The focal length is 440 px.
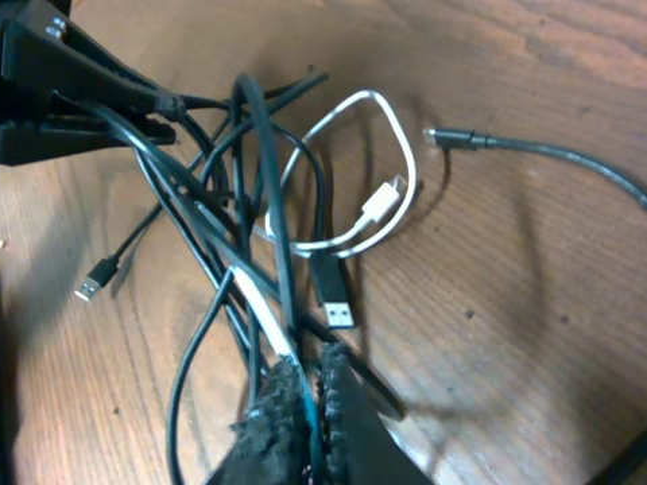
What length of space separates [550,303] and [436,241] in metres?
0.05

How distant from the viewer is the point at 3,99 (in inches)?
6.30

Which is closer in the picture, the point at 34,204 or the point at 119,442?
the point at 119,442

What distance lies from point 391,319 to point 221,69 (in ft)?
0.90

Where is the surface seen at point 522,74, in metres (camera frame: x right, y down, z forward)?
(0.096, -0.081, 0.215)

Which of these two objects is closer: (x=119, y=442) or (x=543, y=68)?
(x=543, y=68)

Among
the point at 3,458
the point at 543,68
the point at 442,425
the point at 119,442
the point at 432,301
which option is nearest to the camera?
the point at 442,425

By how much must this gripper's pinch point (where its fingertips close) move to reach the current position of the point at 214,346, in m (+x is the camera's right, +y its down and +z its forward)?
(-0.053, 0.022, 0.140)

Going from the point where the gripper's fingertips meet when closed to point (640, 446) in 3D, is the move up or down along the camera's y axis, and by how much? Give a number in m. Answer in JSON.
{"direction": "down", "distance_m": 0.027}

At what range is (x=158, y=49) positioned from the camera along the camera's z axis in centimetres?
45.2

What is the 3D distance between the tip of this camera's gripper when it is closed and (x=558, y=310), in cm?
11.5

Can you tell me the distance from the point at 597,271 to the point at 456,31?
15.8 centimetres

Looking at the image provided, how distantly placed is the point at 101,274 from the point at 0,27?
187mm

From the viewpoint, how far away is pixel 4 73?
149mm

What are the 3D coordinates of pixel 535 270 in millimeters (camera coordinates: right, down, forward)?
(82, 11, 174)

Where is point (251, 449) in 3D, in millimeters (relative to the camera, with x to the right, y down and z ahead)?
(-10, 30, 62)

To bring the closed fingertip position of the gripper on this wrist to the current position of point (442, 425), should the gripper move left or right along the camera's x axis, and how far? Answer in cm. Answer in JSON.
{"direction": "right", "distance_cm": 5.0}

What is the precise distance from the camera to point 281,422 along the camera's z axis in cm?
7.0

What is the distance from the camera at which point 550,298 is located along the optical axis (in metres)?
0.17

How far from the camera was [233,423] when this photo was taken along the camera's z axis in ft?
0.67

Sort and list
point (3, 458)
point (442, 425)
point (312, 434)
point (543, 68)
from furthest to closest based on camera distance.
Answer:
point (3, 458) > point (543, 68) > point (442, 425) > point (312, 434)

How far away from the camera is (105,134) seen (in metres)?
0.19

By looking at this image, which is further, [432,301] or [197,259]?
[197,259]

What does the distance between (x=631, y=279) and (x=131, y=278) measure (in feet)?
0.92

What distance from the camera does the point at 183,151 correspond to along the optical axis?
1.103 ft

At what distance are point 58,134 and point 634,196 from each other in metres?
0.23

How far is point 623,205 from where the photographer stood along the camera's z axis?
6.64 inches
